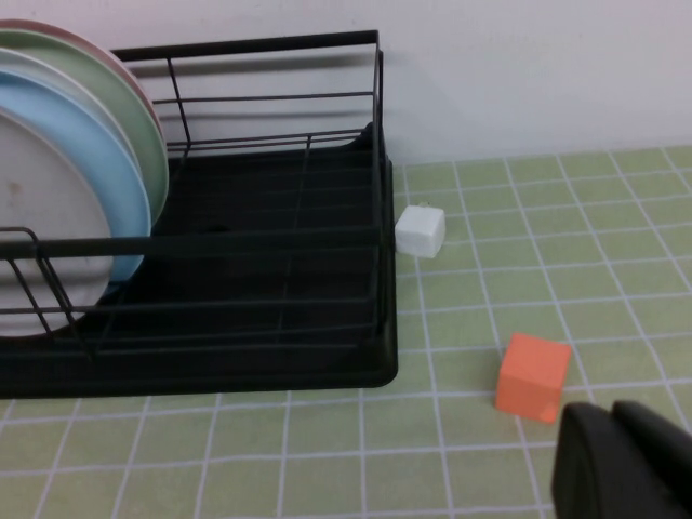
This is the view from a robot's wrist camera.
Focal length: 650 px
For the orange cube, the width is 0.037 m.
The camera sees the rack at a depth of 0.601 m.
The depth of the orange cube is 0.395 m.
